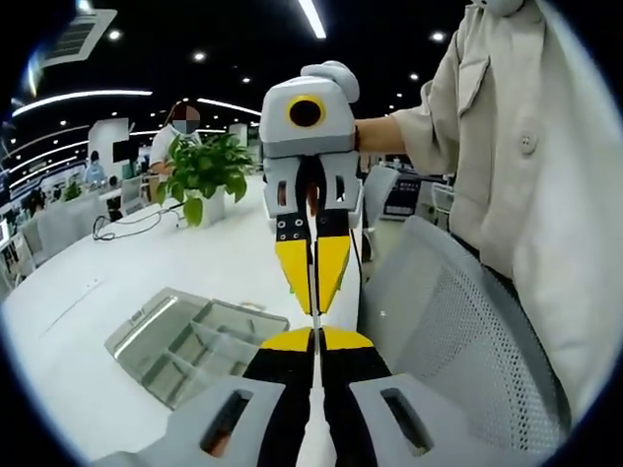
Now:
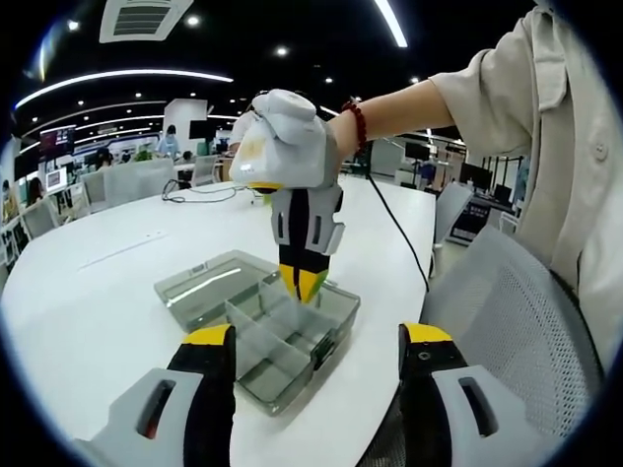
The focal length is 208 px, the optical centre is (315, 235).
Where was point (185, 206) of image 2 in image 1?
[116, 243]
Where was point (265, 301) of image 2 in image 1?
[203, 339]
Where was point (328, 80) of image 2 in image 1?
[246, 80]
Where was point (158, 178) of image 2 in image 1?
[87, 216]
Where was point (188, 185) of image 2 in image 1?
[119, 214]
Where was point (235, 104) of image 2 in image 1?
[155, 118]
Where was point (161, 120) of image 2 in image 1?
[86, 146]
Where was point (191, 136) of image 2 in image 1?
[115, 159]
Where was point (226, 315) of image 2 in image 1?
[172, 362]
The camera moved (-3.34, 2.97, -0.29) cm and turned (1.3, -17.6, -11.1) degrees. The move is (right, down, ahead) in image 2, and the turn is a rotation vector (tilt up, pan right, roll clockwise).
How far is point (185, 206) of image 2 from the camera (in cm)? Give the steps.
Match in image 1: (116, 243)
Lens distortion: too large to triangulate
Estimated depth: about 68.3 cm
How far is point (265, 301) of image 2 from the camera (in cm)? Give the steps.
Match in image 1: (203, 339)
Lens distortion: too large to triangulate
Estimated depth: about 25.0 cm
